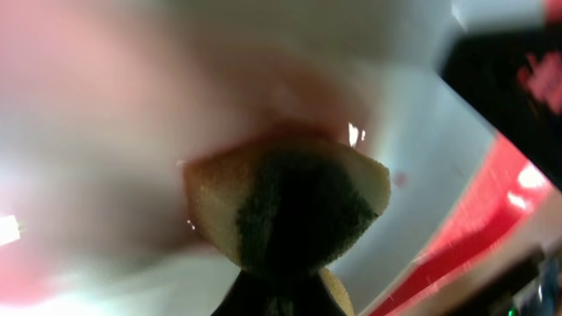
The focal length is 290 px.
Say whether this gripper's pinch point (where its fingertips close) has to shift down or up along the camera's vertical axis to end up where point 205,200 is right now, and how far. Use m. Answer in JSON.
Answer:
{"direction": "up", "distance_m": 0.022}

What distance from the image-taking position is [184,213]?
0.264 feet

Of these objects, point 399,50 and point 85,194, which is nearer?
point 85,194

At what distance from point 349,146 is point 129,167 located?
0.07 metres

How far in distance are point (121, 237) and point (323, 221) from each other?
0.175 feet

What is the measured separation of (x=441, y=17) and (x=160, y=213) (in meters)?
0.10

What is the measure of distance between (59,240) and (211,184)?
36 mm

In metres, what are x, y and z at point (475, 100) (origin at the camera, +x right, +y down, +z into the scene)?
(0.059, -0.018, 0.085)

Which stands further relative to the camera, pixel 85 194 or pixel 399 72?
pixel 399 72

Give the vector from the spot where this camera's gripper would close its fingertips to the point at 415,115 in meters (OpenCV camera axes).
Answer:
(0.050, -0.049, 0.008)

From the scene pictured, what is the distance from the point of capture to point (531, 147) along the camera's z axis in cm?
7.9

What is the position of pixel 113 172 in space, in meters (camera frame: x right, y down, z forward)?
(-0.037, 0.003, 0.062)

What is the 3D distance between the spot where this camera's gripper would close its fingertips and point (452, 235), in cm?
15.3

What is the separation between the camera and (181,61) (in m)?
0.06

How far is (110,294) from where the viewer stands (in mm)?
80

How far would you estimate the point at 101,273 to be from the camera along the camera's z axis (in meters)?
0.07

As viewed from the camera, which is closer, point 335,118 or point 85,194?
point 85,194

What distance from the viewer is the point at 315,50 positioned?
70 millimetres

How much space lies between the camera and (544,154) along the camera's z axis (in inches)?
3.05

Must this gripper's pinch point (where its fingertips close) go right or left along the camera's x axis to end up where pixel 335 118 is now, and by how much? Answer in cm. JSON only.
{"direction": "right", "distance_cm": 1.7}

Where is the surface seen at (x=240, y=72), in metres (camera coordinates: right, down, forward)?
(-0.009, -0.019, 0.064)

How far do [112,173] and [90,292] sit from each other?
1.53 inches

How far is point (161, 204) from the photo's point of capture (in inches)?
2.93

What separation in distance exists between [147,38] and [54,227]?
47mm

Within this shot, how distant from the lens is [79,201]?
0.06 meters
